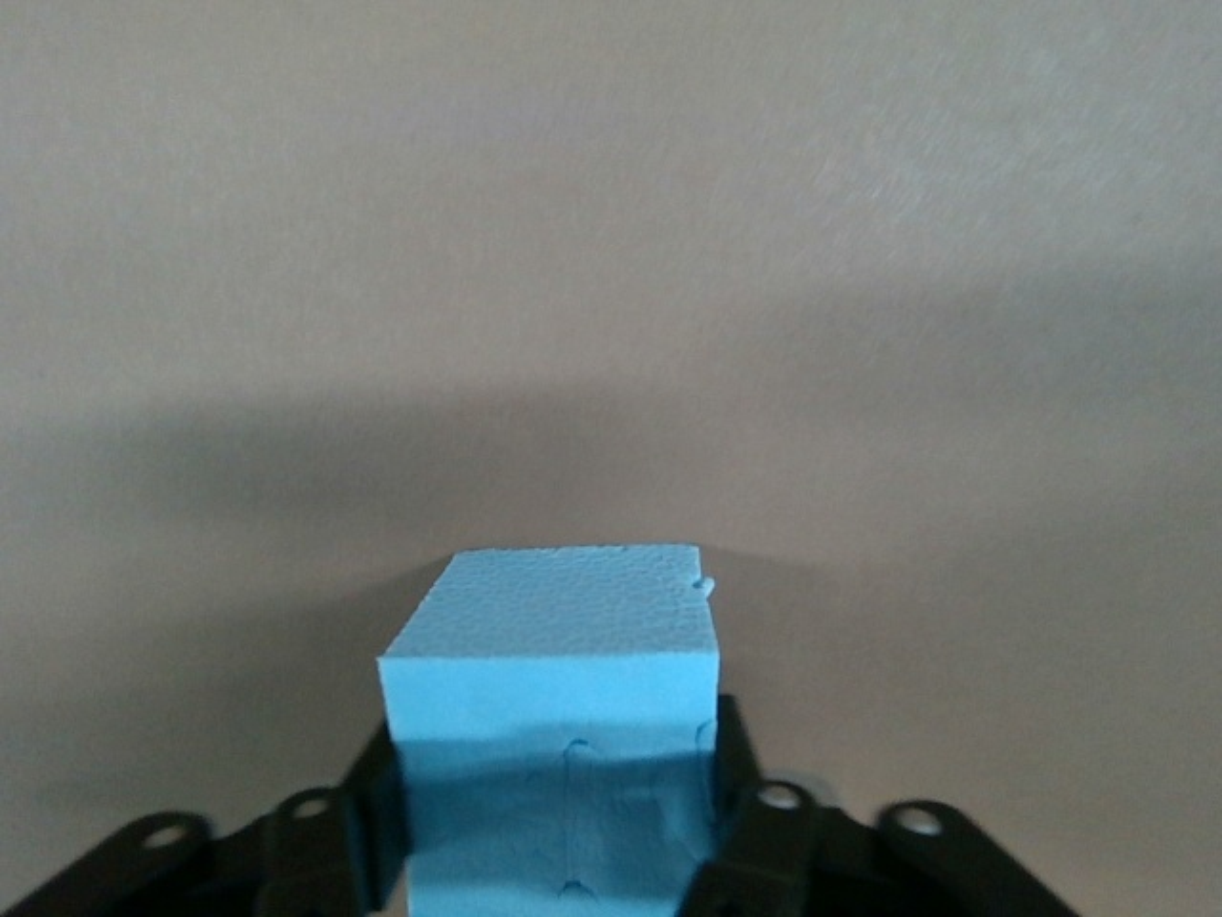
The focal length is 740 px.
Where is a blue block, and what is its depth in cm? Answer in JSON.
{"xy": [548, 679], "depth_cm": 12.7}
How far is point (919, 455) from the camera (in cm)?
17.2
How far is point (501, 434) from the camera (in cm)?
17.6
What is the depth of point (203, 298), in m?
0.172
